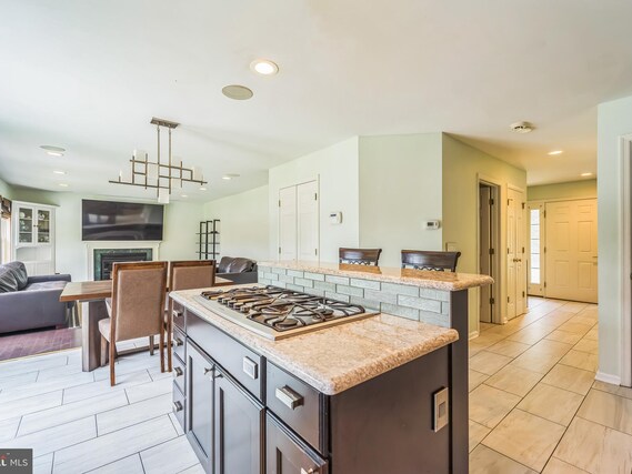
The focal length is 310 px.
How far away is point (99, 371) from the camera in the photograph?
2.86 m

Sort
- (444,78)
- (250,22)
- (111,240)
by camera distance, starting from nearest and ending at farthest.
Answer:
(250,22) < (444,78) < (111,240)

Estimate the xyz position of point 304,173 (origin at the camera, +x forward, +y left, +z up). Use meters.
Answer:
(4.37, 0.16, 0.90)

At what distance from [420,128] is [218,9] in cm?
233

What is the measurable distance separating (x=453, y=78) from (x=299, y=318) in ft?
6.84

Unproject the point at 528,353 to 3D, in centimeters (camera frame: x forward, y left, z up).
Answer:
(334, -226, -125)

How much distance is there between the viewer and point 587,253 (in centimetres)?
593

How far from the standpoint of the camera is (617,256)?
2.67 m

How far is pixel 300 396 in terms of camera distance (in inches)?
34.3

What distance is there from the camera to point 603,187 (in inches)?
107

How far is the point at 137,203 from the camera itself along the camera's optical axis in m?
8.33

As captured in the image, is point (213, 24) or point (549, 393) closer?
point (213, 24)

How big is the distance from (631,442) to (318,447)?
91.2 inches

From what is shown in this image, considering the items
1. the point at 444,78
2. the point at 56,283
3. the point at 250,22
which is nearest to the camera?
the point at 250,22

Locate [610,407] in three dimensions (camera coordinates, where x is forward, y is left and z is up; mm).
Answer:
(2300, -2155, -1254)

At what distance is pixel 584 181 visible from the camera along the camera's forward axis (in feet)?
19.6

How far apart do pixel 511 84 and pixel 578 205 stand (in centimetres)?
516

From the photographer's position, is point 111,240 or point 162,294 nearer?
point 162,294

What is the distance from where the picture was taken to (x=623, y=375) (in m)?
2.63

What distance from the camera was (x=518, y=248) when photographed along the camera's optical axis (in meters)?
4.88

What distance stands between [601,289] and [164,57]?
12.9 ft

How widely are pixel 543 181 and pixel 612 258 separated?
4.11 metres

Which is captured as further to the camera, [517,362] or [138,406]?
[517,362]
